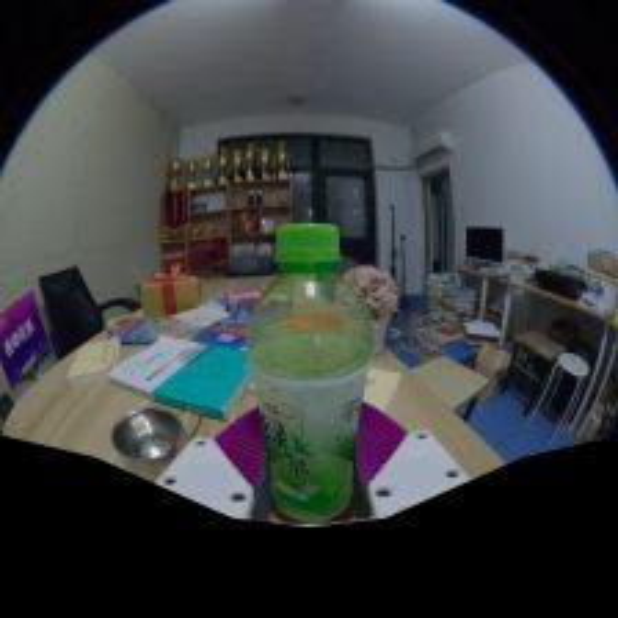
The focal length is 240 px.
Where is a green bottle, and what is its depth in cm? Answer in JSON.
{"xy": [310, 343], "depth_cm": 8.7}
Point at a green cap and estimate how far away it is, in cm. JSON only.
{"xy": [296, 244], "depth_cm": 9.6}
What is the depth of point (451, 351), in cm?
141.0
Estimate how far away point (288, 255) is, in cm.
9.8
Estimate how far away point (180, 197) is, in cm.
268.3
